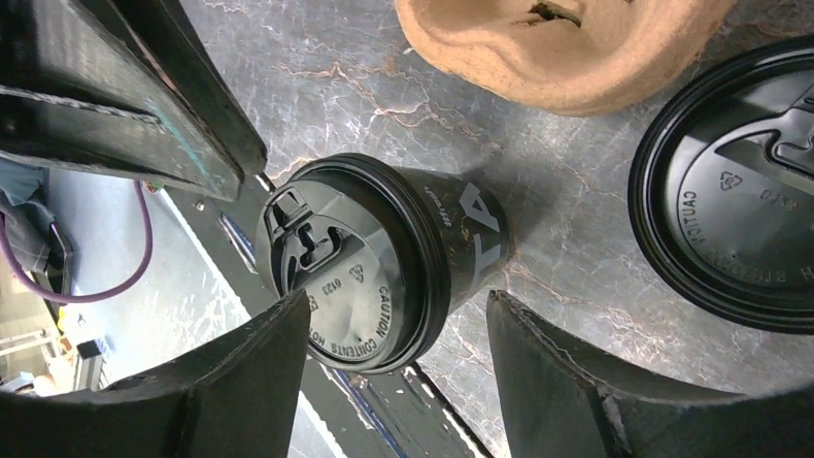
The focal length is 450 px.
- Identify whether the lid at [736, 180] is left or right of the gripper in the image. Format: JSON
- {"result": "right"}
- What is the forward (approach-axis) distance from the jaw tips to the lid at [736, 180] in centimeters? Format: JSON
- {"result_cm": 3.7}
